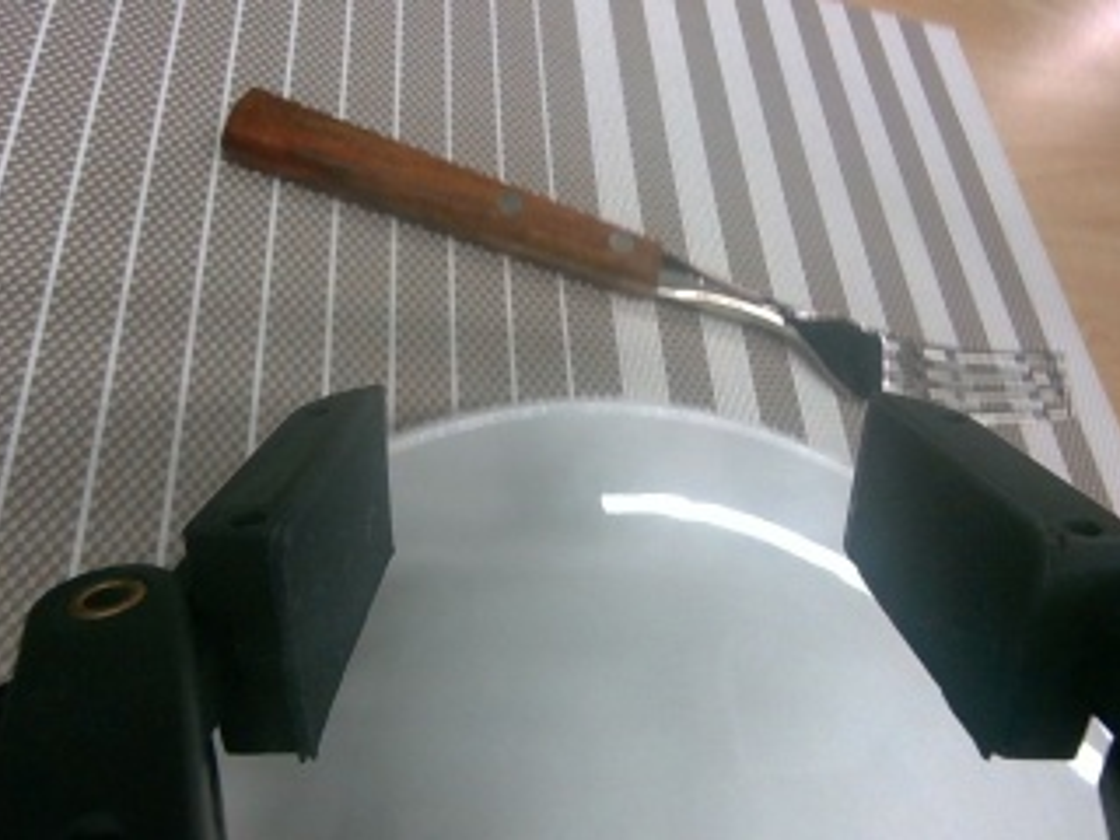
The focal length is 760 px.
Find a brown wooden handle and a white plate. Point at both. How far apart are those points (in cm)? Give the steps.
Brown wooden handle: at (288, 141), depth ≈ 16.5 cm
White plate: at (638, 673), depth ≈ 14.2 cm
Difference in the image plane ≈ 13.1 cm
Depth difference = 16.5 - 14.2 = 2.3 cm
Straight-line distance = √(difference in the image plane² + depth difference²) = √(13.1² + 2.3²) = 13.3 cm
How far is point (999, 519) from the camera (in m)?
0.07
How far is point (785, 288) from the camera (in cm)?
19.9
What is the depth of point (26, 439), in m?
0.13
